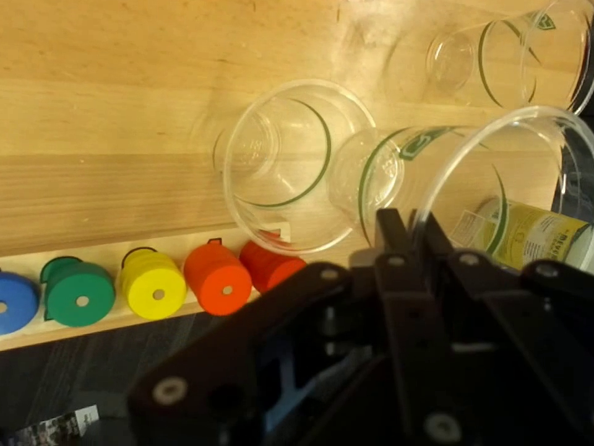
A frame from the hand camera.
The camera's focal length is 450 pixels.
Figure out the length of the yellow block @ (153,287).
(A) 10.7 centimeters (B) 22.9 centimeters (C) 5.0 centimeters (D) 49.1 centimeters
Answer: C
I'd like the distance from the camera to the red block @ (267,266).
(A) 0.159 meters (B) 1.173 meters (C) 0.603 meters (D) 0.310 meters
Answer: D
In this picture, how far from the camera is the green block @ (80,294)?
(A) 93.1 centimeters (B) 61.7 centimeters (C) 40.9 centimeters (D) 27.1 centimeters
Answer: D
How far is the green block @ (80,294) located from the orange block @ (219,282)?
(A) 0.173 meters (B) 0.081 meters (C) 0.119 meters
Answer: B
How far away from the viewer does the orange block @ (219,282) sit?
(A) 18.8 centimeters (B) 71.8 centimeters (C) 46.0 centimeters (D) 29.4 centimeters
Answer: D
